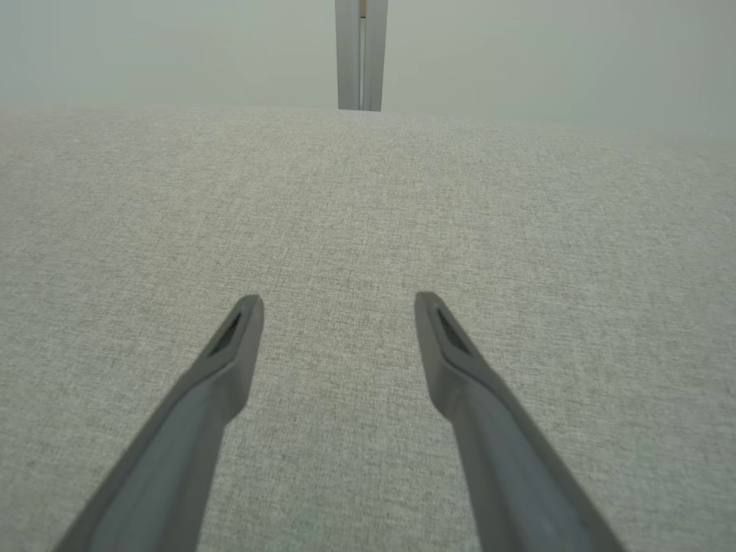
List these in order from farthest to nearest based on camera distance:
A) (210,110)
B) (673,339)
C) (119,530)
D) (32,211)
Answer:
(210,110) → (32,211) → (673,339) → (119,530)

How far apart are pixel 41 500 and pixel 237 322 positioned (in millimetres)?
114

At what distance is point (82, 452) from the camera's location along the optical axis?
13.2 centimetres

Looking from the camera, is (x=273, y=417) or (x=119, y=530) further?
(x=273, y=417)

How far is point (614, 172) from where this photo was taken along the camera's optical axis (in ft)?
0.929

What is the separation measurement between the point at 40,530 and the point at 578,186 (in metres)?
0.329

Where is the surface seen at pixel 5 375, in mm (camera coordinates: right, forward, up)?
(-162, 148, -45)

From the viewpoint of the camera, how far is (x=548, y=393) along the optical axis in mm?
159

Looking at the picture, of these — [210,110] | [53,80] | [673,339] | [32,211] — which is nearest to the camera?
[673,339]

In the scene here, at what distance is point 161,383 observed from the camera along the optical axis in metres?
0.150

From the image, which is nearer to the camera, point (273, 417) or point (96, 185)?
point (273, 417)

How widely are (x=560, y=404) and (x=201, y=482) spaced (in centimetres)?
14.0

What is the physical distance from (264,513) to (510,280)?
15.1 centimetres

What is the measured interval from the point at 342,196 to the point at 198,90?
588 mm

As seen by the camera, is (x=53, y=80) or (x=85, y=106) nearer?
(x=85, y=106)

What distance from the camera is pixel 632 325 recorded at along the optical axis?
0.185 metres

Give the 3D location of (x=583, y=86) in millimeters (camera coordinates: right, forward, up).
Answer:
(314, 583, 278)

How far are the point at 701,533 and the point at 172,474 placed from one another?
168 mm

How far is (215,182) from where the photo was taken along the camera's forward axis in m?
0.247

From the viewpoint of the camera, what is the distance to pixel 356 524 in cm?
12.5

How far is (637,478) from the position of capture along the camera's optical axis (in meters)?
0.141

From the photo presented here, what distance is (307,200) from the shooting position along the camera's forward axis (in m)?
0.236

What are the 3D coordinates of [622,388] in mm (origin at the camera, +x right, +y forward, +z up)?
(102, 163, -45)
